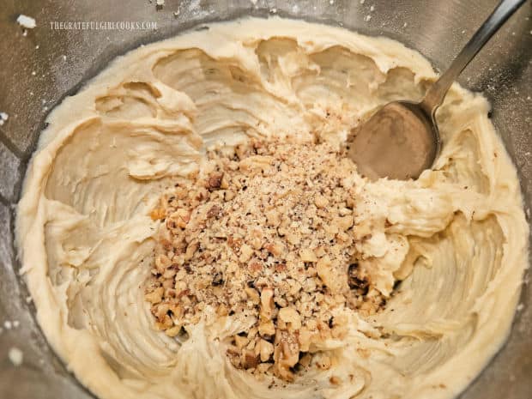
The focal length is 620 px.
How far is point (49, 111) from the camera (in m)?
0.274
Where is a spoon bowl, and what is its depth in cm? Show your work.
Pixel: (395, 142)
Opposite edges: (353, 160), (437, 125)
Apparent span = sqrt((437 - 353)**2 + (160 - 125)**2) = 91 px
True span ~ 4.3 cm
Depth = focal length * true span / apparent span = 620 * 4.3 / 91 = 29.3 cm
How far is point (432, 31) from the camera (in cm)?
29.7
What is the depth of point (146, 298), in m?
0.281
